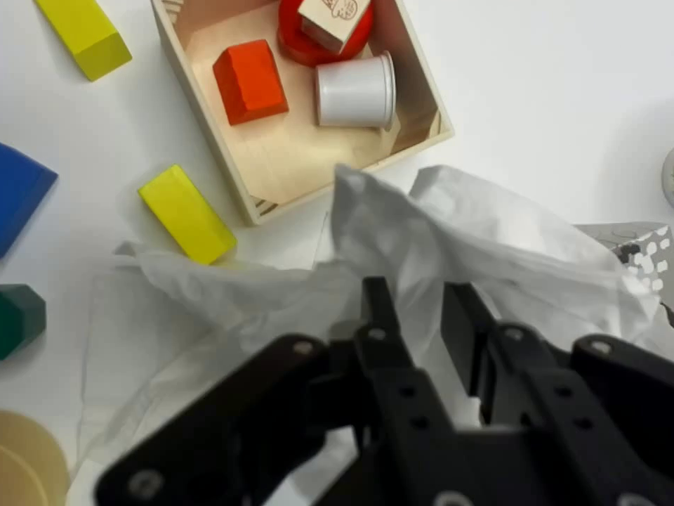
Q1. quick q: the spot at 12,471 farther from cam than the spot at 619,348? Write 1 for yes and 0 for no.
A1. 1

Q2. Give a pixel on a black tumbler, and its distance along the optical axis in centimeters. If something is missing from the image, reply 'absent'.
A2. absent

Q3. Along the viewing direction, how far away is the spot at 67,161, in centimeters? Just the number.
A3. 31.3

